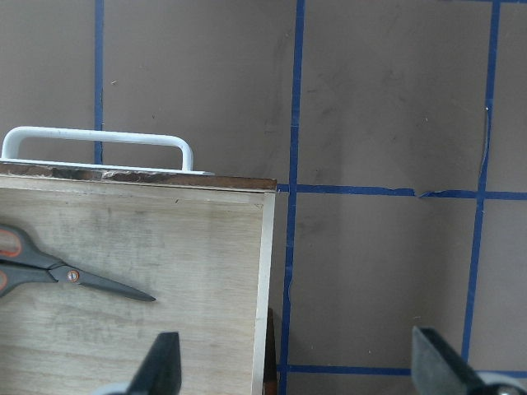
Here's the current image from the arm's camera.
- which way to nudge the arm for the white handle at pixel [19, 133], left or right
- It's left for the white handle at pixel [19, 133].
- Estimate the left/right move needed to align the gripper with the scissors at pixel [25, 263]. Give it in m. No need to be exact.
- Close to 0.24 meters to the left.
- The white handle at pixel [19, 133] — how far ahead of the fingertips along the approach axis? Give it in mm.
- Approximately 180 millimeters.
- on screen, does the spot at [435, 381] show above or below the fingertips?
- In the image, the spot at [435, 381] is below the fingertips.
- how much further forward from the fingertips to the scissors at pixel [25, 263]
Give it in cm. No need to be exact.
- 19 centimeters from the fingertips.
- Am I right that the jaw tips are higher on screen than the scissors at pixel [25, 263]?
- No.
